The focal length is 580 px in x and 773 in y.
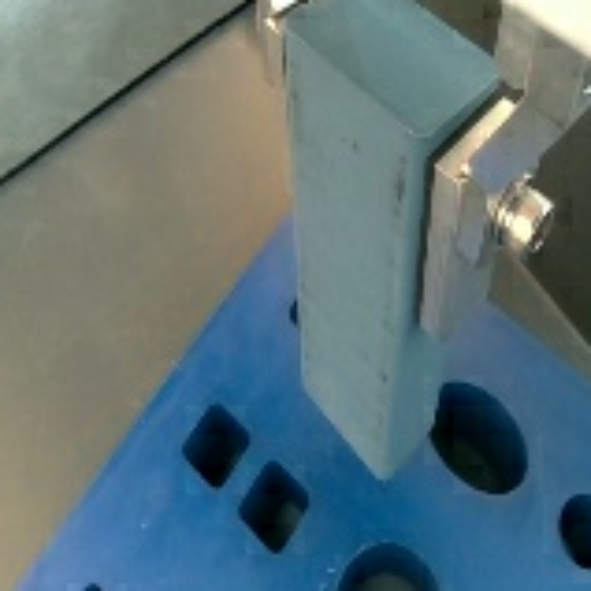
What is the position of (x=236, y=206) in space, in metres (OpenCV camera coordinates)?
(-0.035, -0.040, 0.357)

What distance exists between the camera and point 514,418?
0.234 meters

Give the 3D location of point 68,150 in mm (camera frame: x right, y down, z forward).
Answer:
(-144, -69, 391)

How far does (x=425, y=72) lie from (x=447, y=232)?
0.080ft

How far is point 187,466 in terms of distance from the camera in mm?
245

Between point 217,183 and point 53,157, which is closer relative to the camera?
point 217,183

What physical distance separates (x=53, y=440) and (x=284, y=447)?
0.141 metres

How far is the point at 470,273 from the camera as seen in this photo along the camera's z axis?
125 mm

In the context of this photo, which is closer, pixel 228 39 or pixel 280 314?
pixel 280 314

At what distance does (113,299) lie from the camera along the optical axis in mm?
343

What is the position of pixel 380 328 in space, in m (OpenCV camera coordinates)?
(0.021, 0.006, 0.142)

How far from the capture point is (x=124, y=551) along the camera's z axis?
0.770 ft

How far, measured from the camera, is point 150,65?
1.328 ft

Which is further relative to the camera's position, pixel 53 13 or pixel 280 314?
pixel 53 13

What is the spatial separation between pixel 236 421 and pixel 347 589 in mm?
72

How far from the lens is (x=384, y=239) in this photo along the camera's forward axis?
12.7cm

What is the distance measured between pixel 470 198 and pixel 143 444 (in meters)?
0.186

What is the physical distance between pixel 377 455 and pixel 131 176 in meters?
0.257

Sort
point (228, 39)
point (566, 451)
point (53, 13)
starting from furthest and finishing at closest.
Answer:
1. point (228, 39)
2. point (53, 13)
3. point (566, 451)

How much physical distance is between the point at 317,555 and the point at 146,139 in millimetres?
244

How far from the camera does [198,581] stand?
0.742ft

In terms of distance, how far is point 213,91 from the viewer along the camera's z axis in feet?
1.298

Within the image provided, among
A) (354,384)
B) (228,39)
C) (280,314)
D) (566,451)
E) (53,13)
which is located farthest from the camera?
(228,39)
